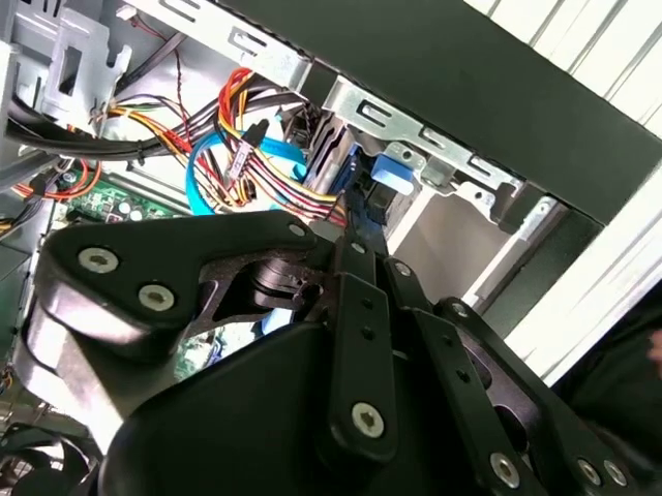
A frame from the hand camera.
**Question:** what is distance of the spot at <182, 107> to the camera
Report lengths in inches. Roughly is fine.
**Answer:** 10 in.

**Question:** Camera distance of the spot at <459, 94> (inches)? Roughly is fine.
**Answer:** 5 in.

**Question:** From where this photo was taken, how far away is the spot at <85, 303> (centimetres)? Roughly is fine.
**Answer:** 6 cm.

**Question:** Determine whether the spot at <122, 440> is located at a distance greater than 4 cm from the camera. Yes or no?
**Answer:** Yes.

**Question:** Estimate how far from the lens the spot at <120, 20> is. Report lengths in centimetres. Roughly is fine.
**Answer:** 27 cm.

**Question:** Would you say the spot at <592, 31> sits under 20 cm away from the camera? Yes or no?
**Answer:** No.

